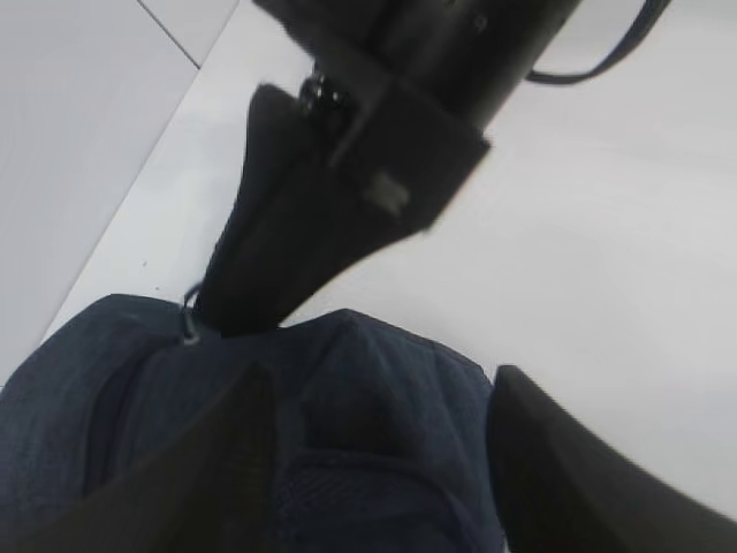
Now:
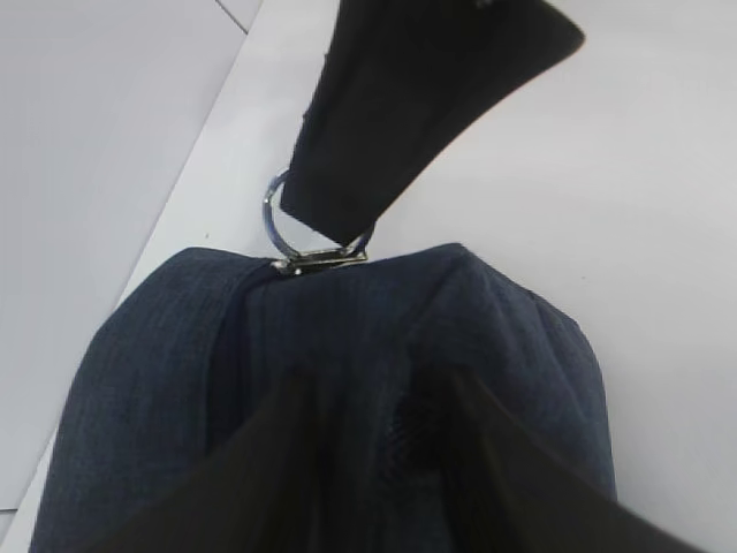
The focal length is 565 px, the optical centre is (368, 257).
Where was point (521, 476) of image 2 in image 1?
on the gripper
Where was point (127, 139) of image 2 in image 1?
[69, 166]
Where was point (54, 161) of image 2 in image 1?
out of view
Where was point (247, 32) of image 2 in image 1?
[199, 68]
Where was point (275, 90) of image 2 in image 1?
[222, 126]
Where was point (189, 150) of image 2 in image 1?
[133, 178]
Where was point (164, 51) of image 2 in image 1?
[113, 83]
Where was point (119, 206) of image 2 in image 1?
[56, 231]
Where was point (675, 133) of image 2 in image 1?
[581, 197]
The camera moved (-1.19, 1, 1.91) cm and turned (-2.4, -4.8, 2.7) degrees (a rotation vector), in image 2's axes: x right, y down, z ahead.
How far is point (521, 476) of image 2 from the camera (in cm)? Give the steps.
Same point in image 1: it moves with the camera, so can't triangulate
Depth by eye ≈ 7.8 cm
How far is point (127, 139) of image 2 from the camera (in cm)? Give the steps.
Same point in image 1: (69, 166)
Lens distortion: small
With the camera's turn undone = (69, 166) rotated by (2.4, 4.8, -2.7) degrees = (121, 158)
Shift in y = 158 - 139 = 19 px
Pixels from centre = 158 - 257 = -99 px
Depth = (focal length * move down - pixels from centre * move ahead) / shift = (565 * 1 - (-99) * 1.91) / 19 = (565 - (-189.09)) / 19 = 754.09 / 19 = 39.7 cm
